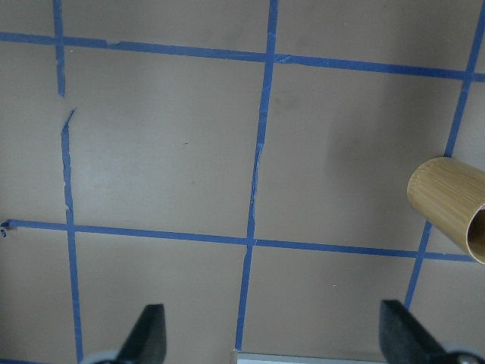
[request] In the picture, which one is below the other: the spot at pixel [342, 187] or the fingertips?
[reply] The fingertips
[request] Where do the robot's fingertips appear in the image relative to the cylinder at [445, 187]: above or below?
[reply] Below
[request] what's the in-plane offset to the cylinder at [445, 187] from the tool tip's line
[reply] Right: 20.9 centimeters / up: 2.9 centimeters
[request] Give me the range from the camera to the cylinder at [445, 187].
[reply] 38.9 centimeters
